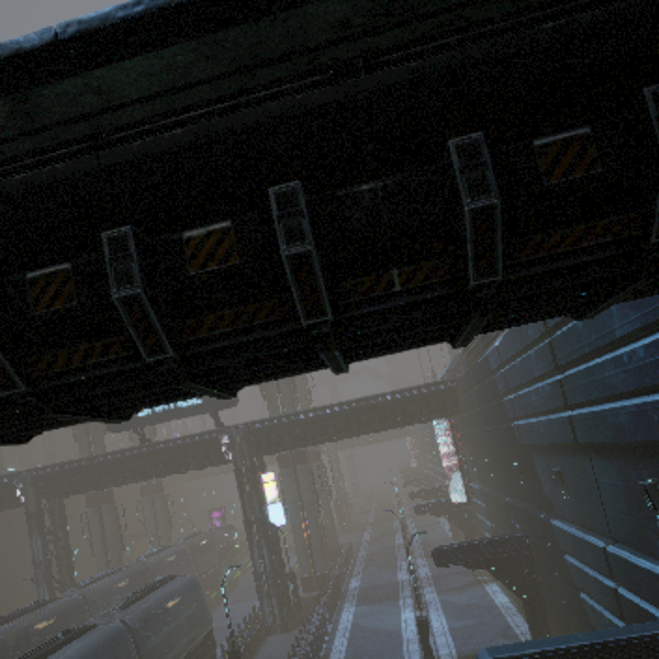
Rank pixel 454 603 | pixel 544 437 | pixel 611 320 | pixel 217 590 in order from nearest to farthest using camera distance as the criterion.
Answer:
pixel 611 320 → pixel 544 437 → pixel 454 603 → pixel 217 590

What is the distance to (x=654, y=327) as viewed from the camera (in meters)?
9.78

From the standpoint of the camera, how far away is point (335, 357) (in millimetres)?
5574

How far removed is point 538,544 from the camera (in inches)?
820

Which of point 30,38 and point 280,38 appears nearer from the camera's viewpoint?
point 30,38

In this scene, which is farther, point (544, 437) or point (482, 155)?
point (544, 437)

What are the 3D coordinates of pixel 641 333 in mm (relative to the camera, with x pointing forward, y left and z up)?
(10254, -5130, -127)

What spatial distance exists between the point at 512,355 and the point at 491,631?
15038 mm

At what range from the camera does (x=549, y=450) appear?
17797 millimetres

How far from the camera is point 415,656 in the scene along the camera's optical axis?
25.2 m

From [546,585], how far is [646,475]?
12.2 meters

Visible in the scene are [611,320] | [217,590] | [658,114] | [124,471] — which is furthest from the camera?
[217,590]

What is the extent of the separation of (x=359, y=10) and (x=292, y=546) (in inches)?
3098

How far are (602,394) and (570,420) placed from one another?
261 centimetres

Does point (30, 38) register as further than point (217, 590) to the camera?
No

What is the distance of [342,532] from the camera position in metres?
71.4

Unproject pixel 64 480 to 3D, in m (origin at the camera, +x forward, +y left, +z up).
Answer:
(34.63, 16.13, -9.27)

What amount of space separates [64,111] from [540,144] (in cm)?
354

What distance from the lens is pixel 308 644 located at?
25.7 metres

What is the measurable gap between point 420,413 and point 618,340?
76.0 feet

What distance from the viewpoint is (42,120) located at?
4.65 meters

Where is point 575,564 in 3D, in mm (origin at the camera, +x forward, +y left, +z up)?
(16593, -6872, -6661)

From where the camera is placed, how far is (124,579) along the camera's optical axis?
37727mm
